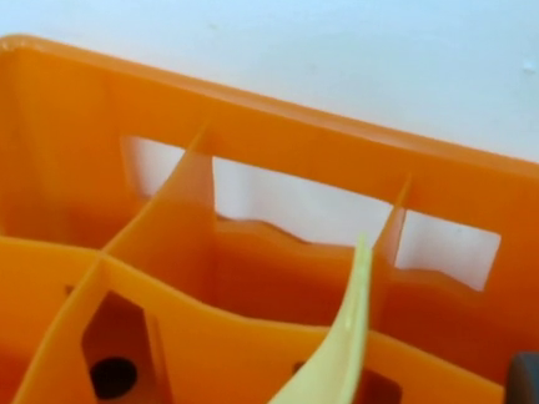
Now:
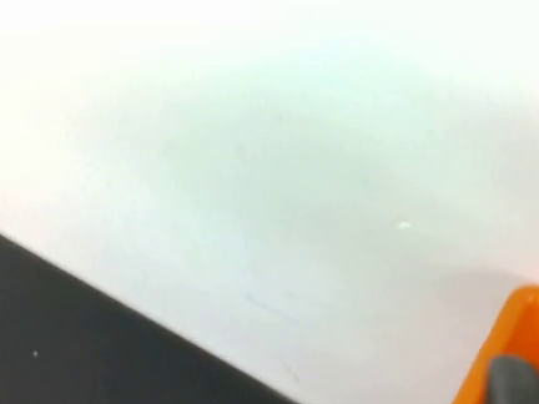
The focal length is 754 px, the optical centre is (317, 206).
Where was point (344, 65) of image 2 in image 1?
out of view
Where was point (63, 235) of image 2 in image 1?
out of view
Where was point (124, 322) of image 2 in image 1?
out of view
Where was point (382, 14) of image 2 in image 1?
out of view
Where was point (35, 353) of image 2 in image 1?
out of view
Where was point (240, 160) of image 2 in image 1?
out of view
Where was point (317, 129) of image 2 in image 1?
out of view
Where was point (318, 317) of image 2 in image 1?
out of view
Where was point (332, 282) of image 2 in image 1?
out of view
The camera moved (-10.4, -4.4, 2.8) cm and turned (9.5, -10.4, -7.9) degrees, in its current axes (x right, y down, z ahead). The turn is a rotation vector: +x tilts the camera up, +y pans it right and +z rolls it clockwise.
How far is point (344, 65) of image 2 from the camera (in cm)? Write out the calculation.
Match in image 1: out of view, so can't triangulate
Estimated depth ≈ 23.4 cm
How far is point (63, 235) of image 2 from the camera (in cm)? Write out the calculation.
Match in image 1: out of view, so can't triangulate
Estimated depth ≈ 36.6 cm
